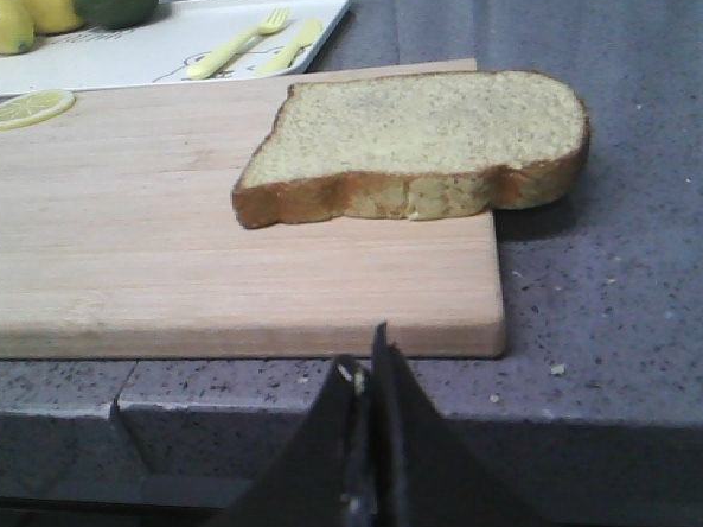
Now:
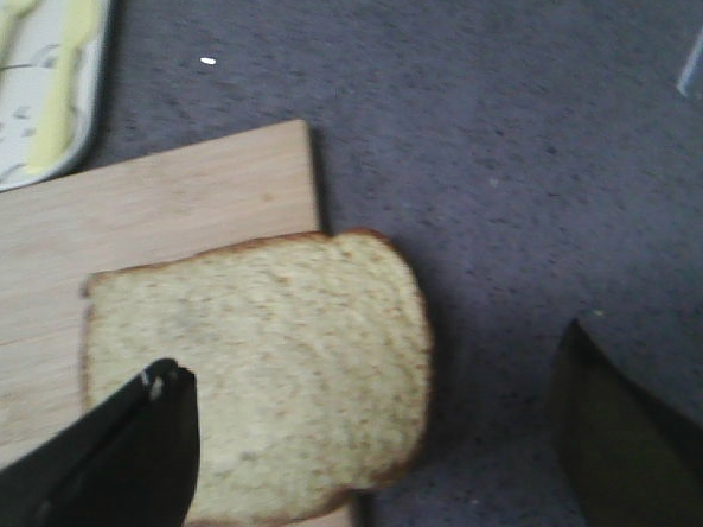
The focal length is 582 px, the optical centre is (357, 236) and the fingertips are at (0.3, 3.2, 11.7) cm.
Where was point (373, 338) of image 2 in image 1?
[531, 110]
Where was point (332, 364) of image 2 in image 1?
[493, 118]
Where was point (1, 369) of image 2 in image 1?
[199, 141]
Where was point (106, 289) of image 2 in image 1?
[305, 88]
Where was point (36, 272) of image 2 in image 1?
[243, 106]
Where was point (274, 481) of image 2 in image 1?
[431, 159]
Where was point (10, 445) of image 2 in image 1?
[191, 171]
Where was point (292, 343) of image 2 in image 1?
[458, 109]
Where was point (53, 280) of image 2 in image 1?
[256, 111]
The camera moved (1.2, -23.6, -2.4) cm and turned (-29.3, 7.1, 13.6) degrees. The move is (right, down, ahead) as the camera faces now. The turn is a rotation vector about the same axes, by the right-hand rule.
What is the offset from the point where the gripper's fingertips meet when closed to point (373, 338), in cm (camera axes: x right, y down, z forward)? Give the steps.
Same point in image 1: (531, 110)
Lens distortion: small
Without the rotation = (531, 110) rotated by (29.3, -7.1, -13.6) degrees = (410, -311)
Parallax in y = -311 − 338 = -649 px
Pixels from centre = -311 − 236 = -547 px
Depth = (focal length × move down − pixels from centre × move ahead) / parallax = (582 × (-23.6) − (-547) × (-2.4)) / (-649) = (-13735.2 − 1312.8) / (-649) = -15048 / (-649) = 23.2 cm
Right of the camera = (x − centre x) × depth / focal length = (373 − 357) × 23.2 / 582 = 0.6 cm
Down from the camera = (y − centre y) × depth / focal length = (338 − 236) × 23.2 / 582 = 4.1 cm
From the fingertips = (right, down, depth) − fingertips = (0.6, 4.1, 23.2) − (0.3, 3.2, 11.7) = (0.3, 0.9, 11.5) cm
If I closed now, would that point be between the fingertips? no
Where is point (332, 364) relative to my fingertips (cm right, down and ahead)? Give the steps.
Same point in image 1: (493, 118)
Lens distortion: small
Without the rotation = (493, 118) rotated by (29.3, -7.1, -13.6) degrees = (365, -288)
Parallax in y = -288 − 364 = -652 px
Pixels from centre = -288 − 236 = -524 px
Depth = (focal length × move down − pixels from centre × move ahead) / parallax = (582 × (-23.6) − (-524) × (-2.4)) / (-652) = (-13735.2 − 1257.6) / (-652) = -14992.8 / (-652) = 23.0 cm
Right of the camera = (x − centre x) × depth / focal length = (332 − 357) × 23.0 / 582 = -1.0 cm
Down from the camera = (y − centre y) × depth / focal length = (364 − 236) × 23.0 / 582 = 5.1 cm
From the fingertips = (right, down, depth) − fingertips = (-1.0, 5.1, 23.0) − (0.3, 3.2, 11.7) = (-1.3, 1.9, 11.3) cm
If I closed now, would that point be between the fingertips? no
